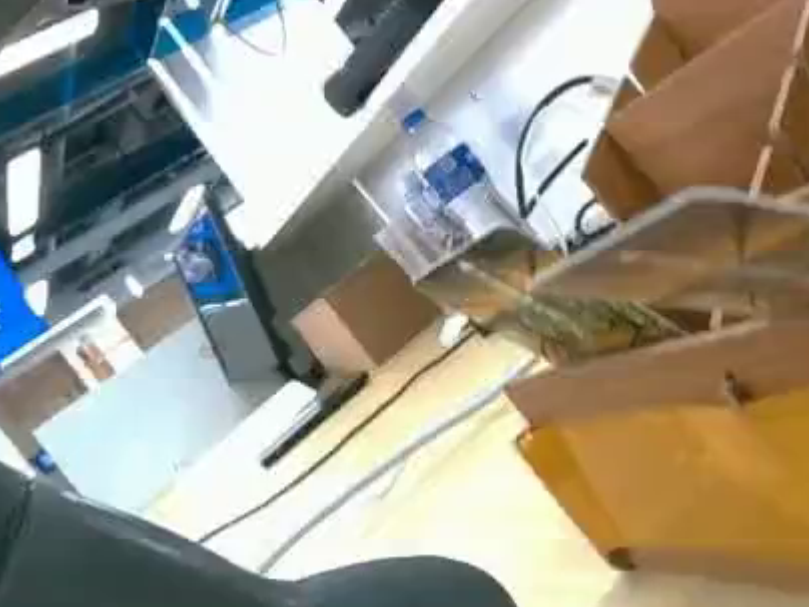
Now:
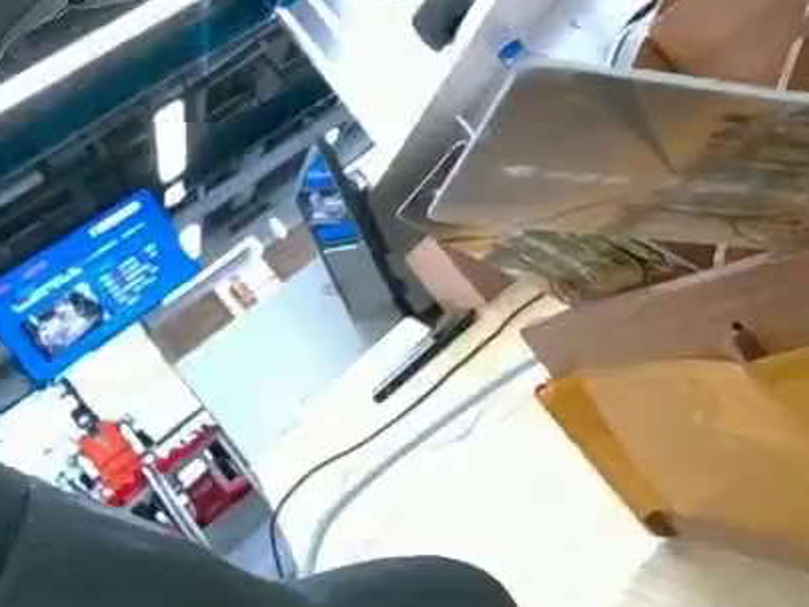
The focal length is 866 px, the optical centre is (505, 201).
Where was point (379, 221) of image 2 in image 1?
[266, 281]
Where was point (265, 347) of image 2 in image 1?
[132, 409]
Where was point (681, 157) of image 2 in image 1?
[753, 250]
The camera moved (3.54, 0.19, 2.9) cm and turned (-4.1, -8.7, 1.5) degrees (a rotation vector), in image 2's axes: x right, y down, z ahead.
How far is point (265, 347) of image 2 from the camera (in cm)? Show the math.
Match in image 1: (132, 409)
Lens distortion: small
Without the rotation = (132, 409) rotated by (4.1, 8.7, -1.5) degrees = (288, 343)
Disparity in x = 288 - 265 = 23 px
Pixels from centre = 288 - 505 = -217 px
Depth = (focal length · move right - pixels from centre · move ahead) / disparity = (866 · 3.54 - (-217) · 2.9) / 23 = (3065.64 - (-629.3)) / 23 = 3694.94 / 23 = 160.6 cm
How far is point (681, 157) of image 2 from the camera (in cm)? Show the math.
Match in image 1: (753, 250)
Lens distortion: small
Without the rotation = (753, 250) rotated by (4.1, 8.7, -1.5) degrees = (903, 180)
Disparity in x = 903 - 681 = 222 px
Pixels from centre = 903 - 505 = 398 px
Depth = (focal length · move right - pixels from centre · move ahead) / disparity = (866 · 3.54 - 398 · 2.9) / 222 = (3065.64 - 1154.2) / 222 = 1911.44 / 222 = 8.6 cm
